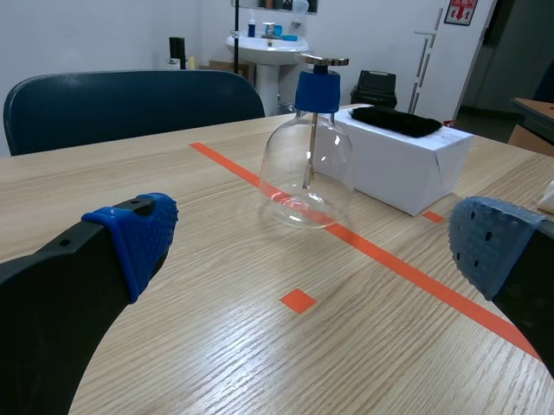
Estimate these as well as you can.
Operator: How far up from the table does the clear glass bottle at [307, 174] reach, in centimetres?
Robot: It stands 13.6 centimeters high.
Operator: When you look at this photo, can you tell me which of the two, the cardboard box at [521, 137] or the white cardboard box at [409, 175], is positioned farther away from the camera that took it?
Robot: The cardboard box, by depth.
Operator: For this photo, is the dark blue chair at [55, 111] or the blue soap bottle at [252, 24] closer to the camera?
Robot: The dark blue chair, by the look of it.
